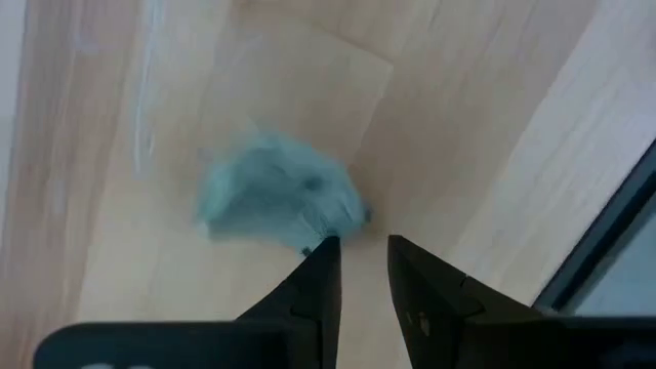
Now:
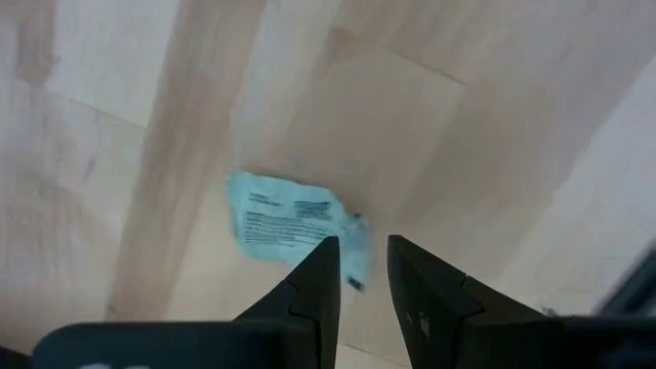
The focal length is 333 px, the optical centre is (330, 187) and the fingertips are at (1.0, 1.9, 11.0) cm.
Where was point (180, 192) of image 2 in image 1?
[70, 197]
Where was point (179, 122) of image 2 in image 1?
[55, 113]
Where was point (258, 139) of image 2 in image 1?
[162, 131]
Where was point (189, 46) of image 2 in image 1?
[53, 13]
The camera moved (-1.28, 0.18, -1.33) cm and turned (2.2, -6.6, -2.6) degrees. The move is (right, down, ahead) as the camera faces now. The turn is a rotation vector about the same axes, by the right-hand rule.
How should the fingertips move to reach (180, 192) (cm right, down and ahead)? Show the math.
Same point in image 1: (70, 197)
Lens distortion: small
With the camera's turn undone = (70, 197) rotated by (-2.2, 6.6, 2.6) degrees = (126, 198)
Shift in x = 126 − 180 = -54 px
Pixels from centre = 126 − 330 = -204 px
Depth = (focal length × move right − pixels from centre × move ahead) ÷ shift = (333 × (-1.28) − (-204) × (-1.33)) ÷ (-54) = (-426.24 − 271.32) ÷ (-54) = -697.56 ÷ (-54) = 12.9 cm
Right of the camera = (x − centre x) × depth ÷ focal length = (180 − 330) × 12.9 ÷ 333 = -5.8 cm
Down from the camera = (y − centre y) × depth ÷ focal length = (192 − 187) × 12.9 ÷ 333 = 0.2 cm
Offset = (right, down, depth) − fingertips = (-5.8, 0.2, 12.9) − (1.0, 1.9, 11.0) = (-6.8, -1.7, 1.9) cm
If I closed now, would that point be between the fingertips? no
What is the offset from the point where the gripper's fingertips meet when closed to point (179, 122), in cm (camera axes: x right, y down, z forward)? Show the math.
Same point in image 1: (55, 113)
Lens distortion: small
With the camera's turn undone = (55, 113) rotated by (-2.2, 6.6, 2.6) degrees = (119, 121)
Shift in x = 119 − 179 = -60 px
Pixels from centre = 119 − 330 = -211 px
Depth = (focal length × move right − pixels from centre × move ahead) ÷ shift = (333 × (-1.28) − (-211) × (-1.33)) ÷ (-60) = (-426.24 − 280.63) ÷ (-60) = -706.87 ÷ (-60) = 11.8 cm
Right of the camera = (x − centre x) × depth ÷ focal length = (179 − 330) × 11.8 ÷ 333 = -5.4 cm
Down from the camera = (y − centre y) × depth ÷ focal length = (122 − 187) × 11.8 ÷ 333 = -2.3 cm
Offset = (right, down, depth) − fingertips = (-5.4, -2.3, 11.8) − (1.0, 1.9, 11.0) = (-6.4, -4.2, 0.8) cm
If I closed now, would that point be between the fingertips? no
